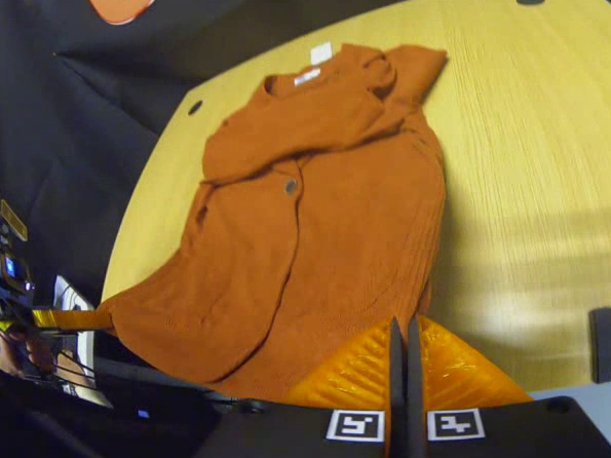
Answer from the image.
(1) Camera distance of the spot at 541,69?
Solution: about 29.1cm
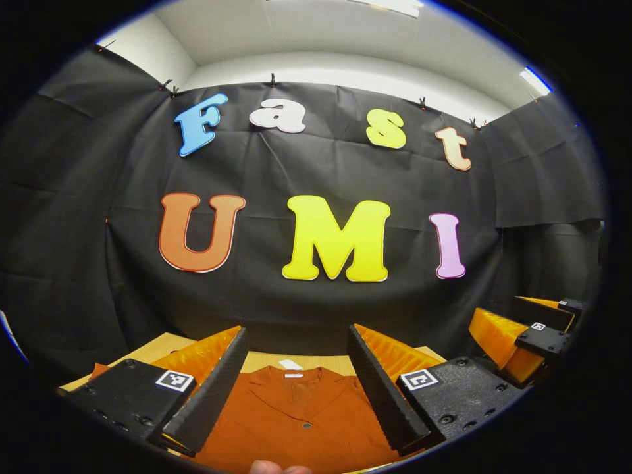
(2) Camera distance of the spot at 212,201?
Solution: about 64.2cm
